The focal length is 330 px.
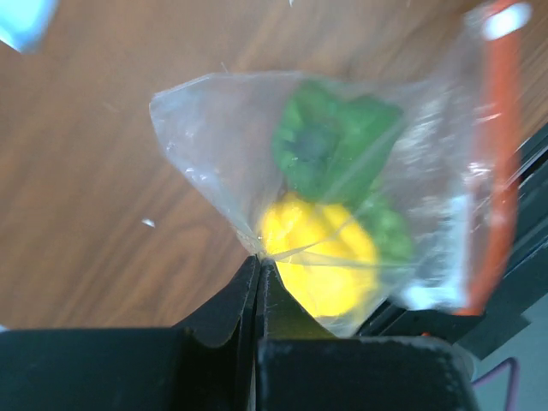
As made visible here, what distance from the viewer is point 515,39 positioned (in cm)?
25.4

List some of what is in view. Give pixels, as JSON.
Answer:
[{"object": "bag", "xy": [261, 251]}]

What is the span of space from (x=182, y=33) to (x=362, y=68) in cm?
14.5

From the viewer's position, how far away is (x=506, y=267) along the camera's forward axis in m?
0.322

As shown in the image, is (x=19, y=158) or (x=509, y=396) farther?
(x=509, y=396)

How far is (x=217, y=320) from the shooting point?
0.259 feet

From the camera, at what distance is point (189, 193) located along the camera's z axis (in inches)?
12.24

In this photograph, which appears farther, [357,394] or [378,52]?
[378,52]

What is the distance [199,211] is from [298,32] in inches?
6.94

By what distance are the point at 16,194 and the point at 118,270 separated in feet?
0.389

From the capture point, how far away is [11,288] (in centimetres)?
35.8

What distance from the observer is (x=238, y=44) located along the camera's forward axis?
0.262 metres

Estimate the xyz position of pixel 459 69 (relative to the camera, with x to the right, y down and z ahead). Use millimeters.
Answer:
(142, -110, 261)

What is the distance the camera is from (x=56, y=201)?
319 mm

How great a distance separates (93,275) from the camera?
348mm

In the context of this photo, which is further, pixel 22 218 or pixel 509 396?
pixel 509 396

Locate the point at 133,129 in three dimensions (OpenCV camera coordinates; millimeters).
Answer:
(-128, -69, 290)

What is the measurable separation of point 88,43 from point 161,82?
0.063 metres
